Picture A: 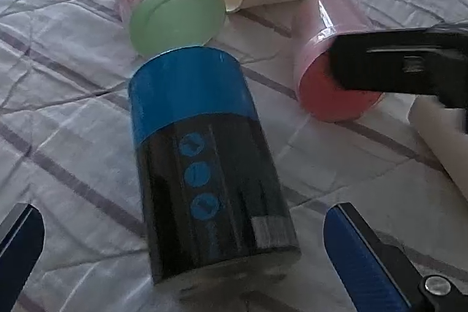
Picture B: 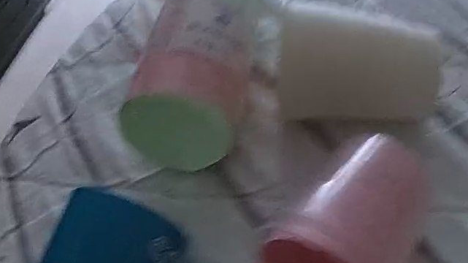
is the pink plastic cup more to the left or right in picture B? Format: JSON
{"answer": "right"}

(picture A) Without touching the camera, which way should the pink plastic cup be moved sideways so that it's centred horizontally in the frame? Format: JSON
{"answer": "left"}

